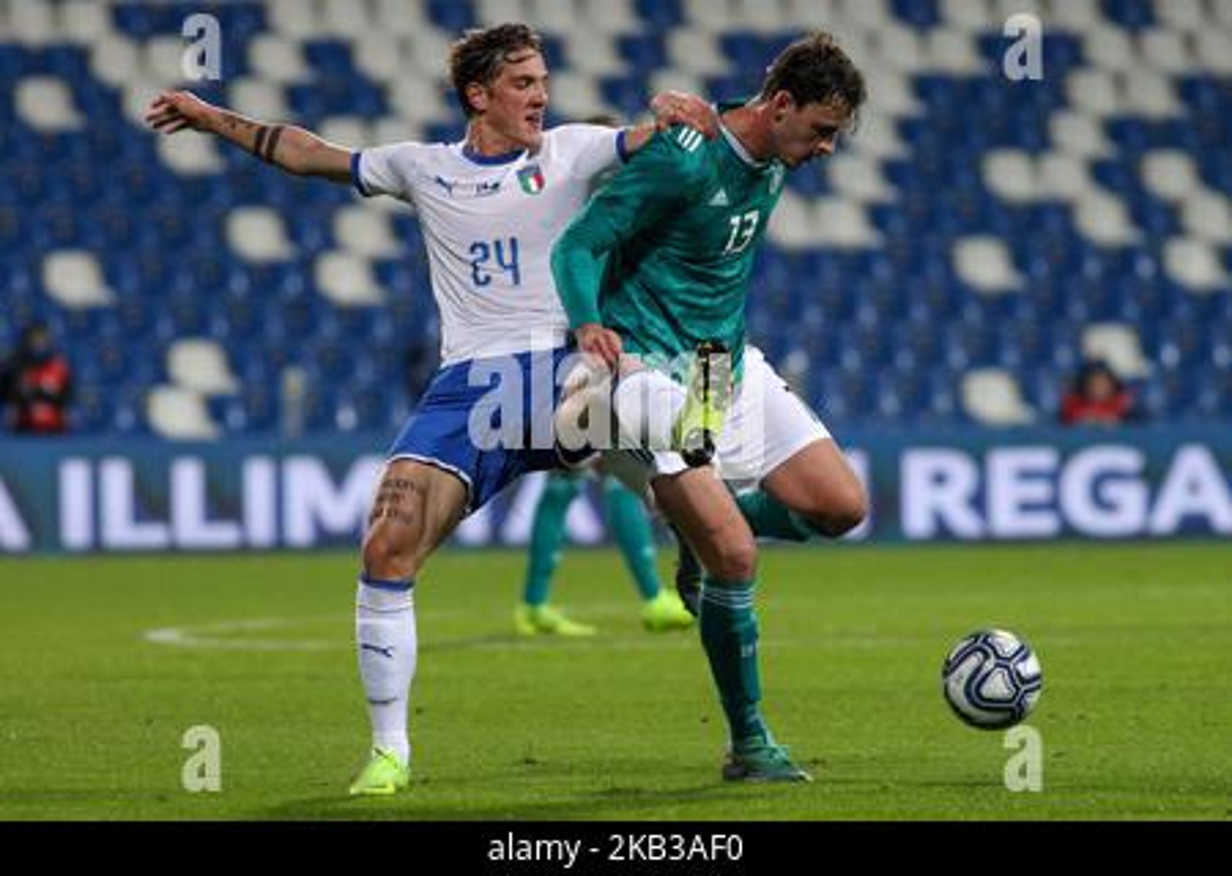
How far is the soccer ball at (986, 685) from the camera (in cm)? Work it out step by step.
Endpoints: (940, 679), (1043, 679)
Real size ≈ 28.8 cm
Size in pixels = 1043 − 940 = 103 px
Focal length ≈ 5550 px
Depth = focal length × real size / size in pixels = 5550 × 28.8 / 103 = 1551.8 cm
